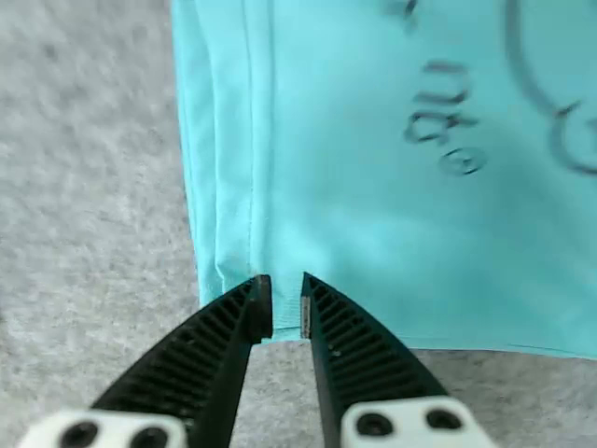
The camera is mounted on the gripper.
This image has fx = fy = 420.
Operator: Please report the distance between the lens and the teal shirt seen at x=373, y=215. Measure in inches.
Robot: Looks like 6.0 in.
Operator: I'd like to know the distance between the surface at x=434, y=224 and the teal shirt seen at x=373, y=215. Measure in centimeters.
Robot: My estimate is 2.3 cm.
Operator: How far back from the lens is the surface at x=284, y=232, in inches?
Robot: 6.1 in or so.
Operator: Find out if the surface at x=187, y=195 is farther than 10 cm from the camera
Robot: yes
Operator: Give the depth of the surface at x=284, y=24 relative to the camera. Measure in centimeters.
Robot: About 12.8 cm.
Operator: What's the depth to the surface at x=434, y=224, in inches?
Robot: Estimated at 6.1 in.
